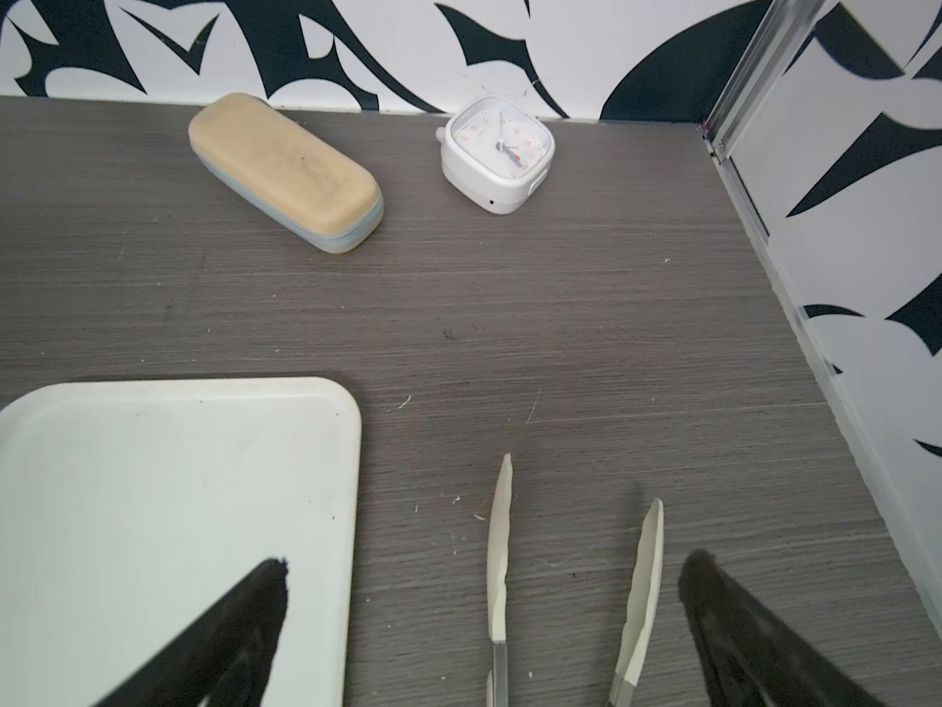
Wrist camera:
What's the left-right separation from the fingertips to the white tray near 120,482? Measure in cm. It may not be in the frame, in which case answer "null".
21.9 centimeters to the left

